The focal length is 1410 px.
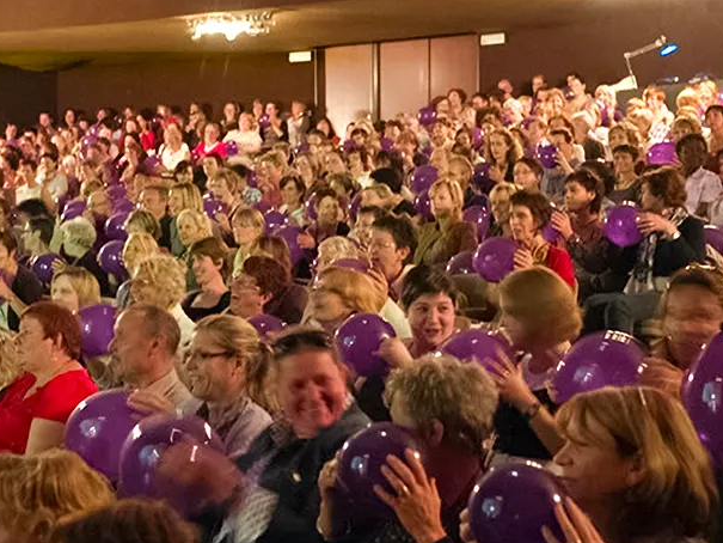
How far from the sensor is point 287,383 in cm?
314

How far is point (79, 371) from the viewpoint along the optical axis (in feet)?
13.7

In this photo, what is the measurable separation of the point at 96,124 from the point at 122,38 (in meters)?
1.00

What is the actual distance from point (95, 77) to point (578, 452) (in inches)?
678

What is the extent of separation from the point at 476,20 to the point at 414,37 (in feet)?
5.72

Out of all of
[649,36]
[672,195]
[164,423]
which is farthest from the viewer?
[649,36]

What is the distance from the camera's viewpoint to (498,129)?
27.9 feet

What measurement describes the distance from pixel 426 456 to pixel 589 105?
27.0 feet

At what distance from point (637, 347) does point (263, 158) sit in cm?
573

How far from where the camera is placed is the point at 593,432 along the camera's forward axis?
207cm

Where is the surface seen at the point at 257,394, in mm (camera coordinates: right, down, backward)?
(-258, 304, -3485)

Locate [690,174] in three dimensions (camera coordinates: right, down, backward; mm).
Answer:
(1653, -490, -7068)

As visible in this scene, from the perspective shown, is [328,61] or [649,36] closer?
[649,36]

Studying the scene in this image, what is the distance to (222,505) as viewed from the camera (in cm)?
303

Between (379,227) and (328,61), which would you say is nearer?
(379,227)

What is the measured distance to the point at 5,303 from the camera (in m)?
7.00

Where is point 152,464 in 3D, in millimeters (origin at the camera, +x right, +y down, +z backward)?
(-439, 405, -2950)

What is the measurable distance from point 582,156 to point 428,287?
4.23m

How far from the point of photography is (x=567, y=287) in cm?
379

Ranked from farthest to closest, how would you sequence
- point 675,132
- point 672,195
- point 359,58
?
point 359,58 → point 675,132 → point 672,195

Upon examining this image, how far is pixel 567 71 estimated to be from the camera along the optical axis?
14.4m

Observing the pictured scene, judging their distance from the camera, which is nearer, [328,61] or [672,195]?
[672,195]

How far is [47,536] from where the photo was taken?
2.42 meters
